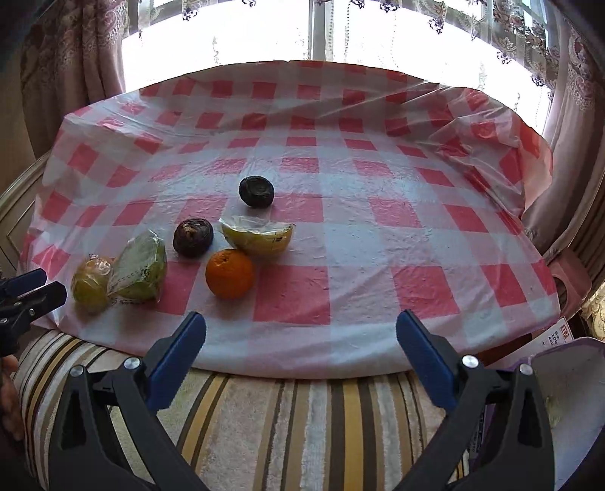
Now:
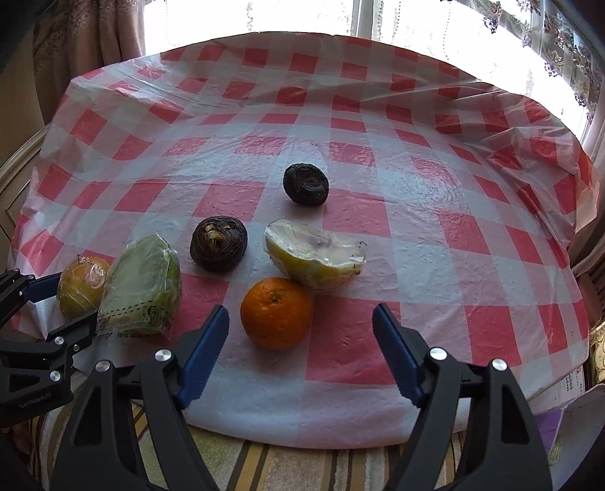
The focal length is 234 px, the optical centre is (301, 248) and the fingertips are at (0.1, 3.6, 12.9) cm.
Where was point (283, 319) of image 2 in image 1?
[230, 270]
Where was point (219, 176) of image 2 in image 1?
[194, 193]
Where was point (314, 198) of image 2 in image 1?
[262, 200]
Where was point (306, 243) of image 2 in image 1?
[247, 225]
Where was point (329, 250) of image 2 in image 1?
[262, 228]
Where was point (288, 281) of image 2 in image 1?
[235, 250]
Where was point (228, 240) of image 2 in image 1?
[198, 232]
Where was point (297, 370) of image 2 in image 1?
[246, 314]
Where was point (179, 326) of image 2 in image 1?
[165, 295]
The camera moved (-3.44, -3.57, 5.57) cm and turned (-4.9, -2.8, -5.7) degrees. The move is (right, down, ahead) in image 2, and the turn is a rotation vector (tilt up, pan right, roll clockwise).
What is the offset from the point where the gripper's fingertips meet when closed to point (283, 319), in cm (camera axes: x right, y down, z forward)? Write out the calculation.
Same point in image 1: (230, 270)
Lens distortion: small
Corrected for the turn = (230, 270) rotated by (4.9, 2.8, 5.7) degrees = (242, 243)
Parallax in y = 243 - 319 = -76 px
Pixels from centre = 243 - 248 = -5 px
Depth = (focal length * move down - pixels from centre * move ahead) / parallax = (234 * (-3.57) - (-5) * 5.57) / (-76) = (-835.38 - (-27.85)) / (-76) = -807.53 / (-76) = 10.6 cm
Right of the camera = (x - centre x) * depth / focal length = (283 - 301) * 10.6 / 234 = -0.8 cm
Down from the camera = (y - centre y) * depth / focal length = (319 - 248) * 10.6 / 234 = 3.2 cm
From the fingertips = (right, down, depth) - fingertips = (-0.8, 3.2, 10.6) - (0.1, 3.6, 12.9) = (-0.9, -0.4, -2.3) cm
Between the fingers? yes
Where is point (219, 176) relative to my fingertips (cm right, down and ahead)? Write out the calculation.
Same point in image 1: (194, 193)
Lens distortion: too large to triangulate
Depth ~ 22.8 cm
Right of the camera ~ -8.7 cm
Down from the camera ~ -7.6 cm
From the fingertips = (right, down, depth) - fingertips = (-8.7, -7.6, 22.8) - (0.1, 3.6, 12.9) = (-8.8, -11.2, 9.9) cm
Between the fingers? no
